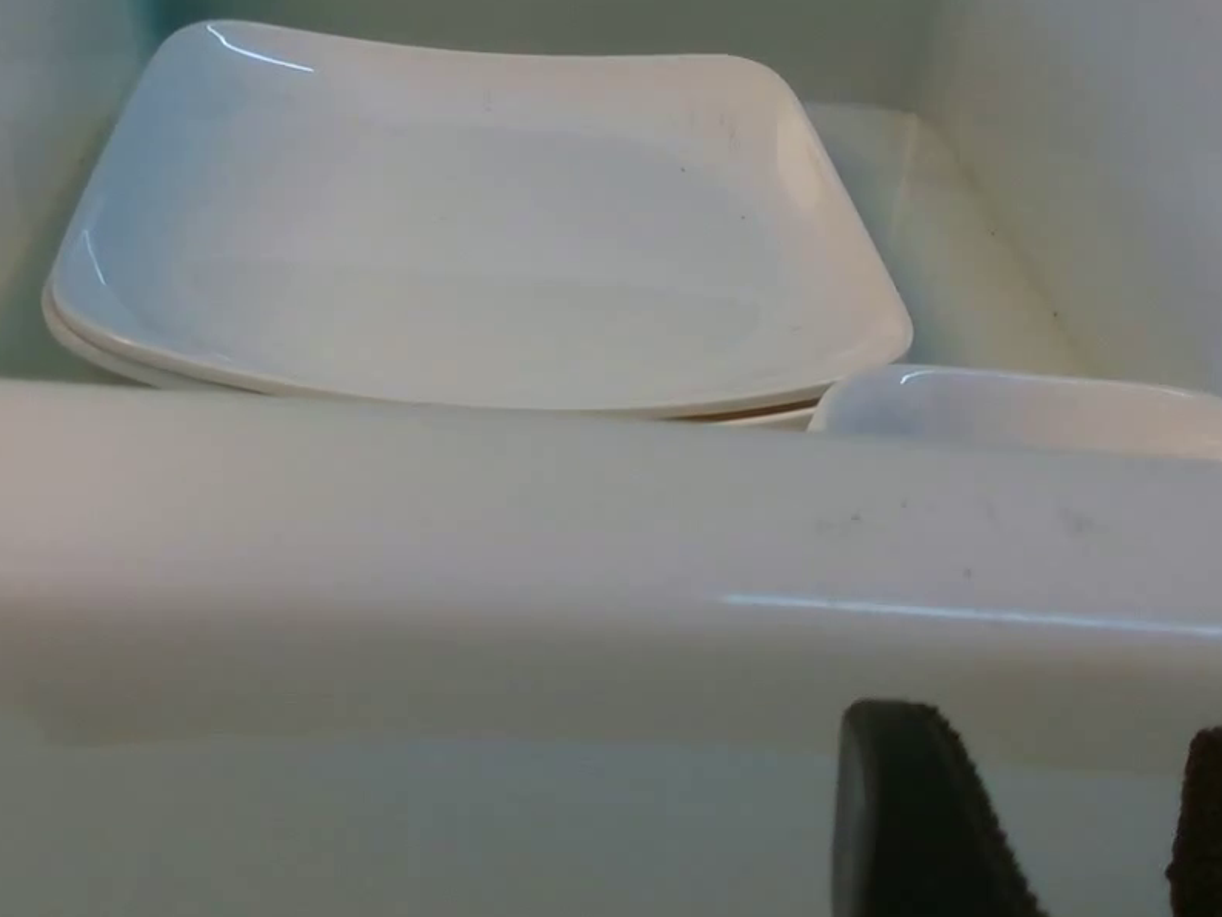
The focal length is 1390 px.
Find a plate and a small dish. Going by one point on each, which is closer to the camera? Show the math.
Plate: at (394, 223), depth: about 42.2 cm
Small dish: at (928, 403), depth: about 30.8 cm
Compare the depths: 30.8 < 42.2
Answer: small dish
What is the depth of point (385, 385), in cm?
36.4
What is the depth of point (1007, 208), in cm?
49.1
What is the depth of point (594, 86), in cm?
49.2
